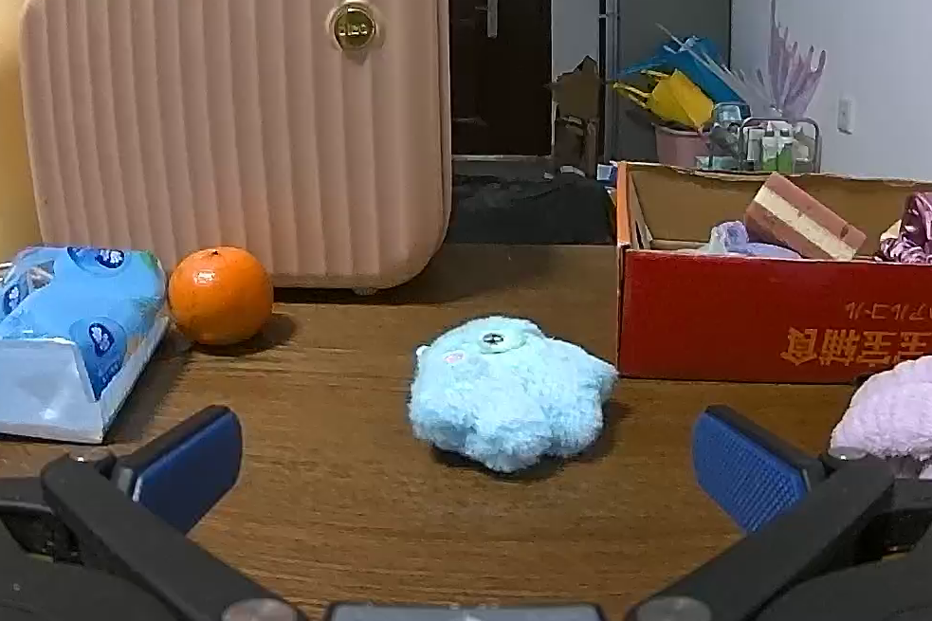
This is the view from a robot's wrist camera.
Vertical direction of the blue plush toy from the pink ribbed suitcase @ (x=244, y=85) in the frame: down
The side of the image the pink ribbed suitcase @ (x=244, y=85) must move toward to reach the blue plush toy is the right.
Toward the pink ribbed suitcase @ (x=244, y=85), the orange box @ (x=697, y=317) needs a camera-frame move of 252 millimetres left, 133 millimetres up and 80 millimetres forward.
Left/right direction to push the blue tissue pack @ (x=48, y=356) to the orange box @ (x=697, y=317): right.
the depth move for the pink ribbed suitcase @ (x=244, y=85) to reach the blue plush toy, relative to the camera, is closer
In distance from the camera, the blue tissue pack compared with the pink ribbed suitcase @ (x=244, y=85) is closer.
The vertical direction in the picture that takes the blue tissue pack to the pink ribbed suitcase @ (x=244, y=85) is up.
